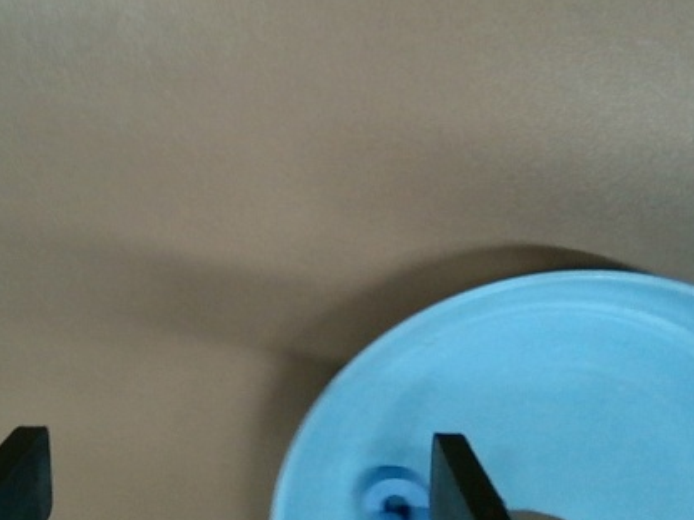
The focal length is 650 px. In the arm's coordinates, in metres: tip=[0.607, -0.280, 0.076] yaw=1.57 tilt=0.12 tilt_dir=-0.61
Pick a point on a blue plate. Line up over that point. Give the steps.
Blue plate: at (636, 407)
Spot straight below the gripper: (270, 342)
Error right in the image ≈ 0.132 m
Error up in the image ≈ -0.020 m
Image right, in the arm's axes = (cos(yaw), sin(yaw)) = (cos(1.57), sin(1.57)) = (0.001, 1.000)
Image up, in the arm's axes = (-sin(yaw), cos(yaw)) = (-1.000, 0.001)
Move = error right × image right + error up × image up = 0.132 × (0.001, 1.000) + (-0.020) × (-1.000, 0.001) = (0.020, 0.132) m
New position = tip + move = (0.607, -0.280) + (0.020, 0.132) = (0.627, -0.148) m
Length of the move = √(0.020² + 0.132²) = 0.134 m
Lined up before moving (within 0.02 m)? 0.134 ≥ 0.02, so no
